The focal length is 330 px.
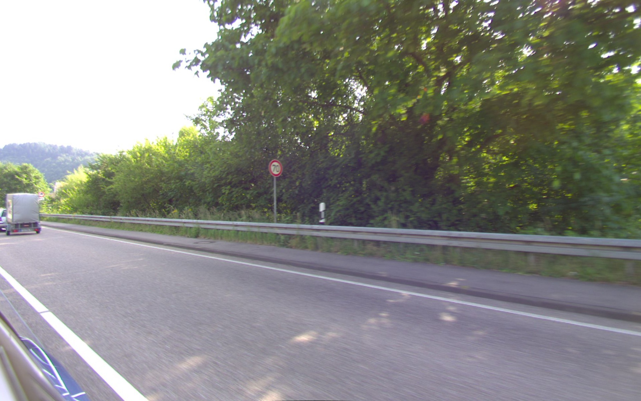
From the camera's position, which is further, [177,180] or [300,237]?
[177,180]

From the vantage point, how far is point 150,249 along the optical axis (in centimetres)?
1133

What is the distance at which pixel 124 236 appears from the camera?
16.0 metres

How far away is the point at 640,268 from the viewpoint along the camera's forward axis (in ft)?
17.1

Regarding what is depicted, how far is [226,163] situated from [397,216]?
9.01 m

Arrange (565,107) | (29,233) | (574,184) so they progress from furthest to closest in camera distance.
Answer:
(29,233) → (574,184) → (565,107)

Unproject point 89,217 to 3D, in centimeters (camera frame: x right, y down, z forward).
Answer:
(-1875, 146, 2761)

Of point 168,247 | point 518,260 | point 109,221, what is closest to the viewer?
point 518,260

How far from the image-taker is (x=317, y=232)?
9.58 m

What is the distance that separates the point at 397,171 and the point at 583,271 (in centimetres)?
491

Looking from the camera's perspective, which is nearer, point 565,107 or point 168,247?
point 565,107

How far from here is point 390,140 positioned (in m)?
9.00

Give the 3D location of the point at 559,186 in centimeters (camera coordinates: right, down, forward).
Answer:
(642, -34, 877)

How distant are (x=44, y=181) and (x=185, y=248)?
3311 inches

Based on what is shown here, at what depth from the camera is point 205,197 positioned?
17363mm

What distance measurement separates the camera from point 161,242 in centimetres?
1284

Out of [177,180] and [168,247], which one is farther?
[177,180]

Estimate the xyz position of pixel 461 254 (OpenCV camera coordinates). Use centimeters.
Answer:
(301, 110, 688)

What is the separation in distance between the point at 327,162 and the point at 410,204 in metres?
3.20

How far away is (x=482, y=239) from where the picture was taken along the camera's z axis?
669cm

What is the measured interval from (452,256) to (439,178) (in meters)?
2.93

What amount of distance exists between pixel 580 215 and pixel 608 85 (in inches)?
149

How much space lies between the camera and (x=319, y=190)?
1213 cm
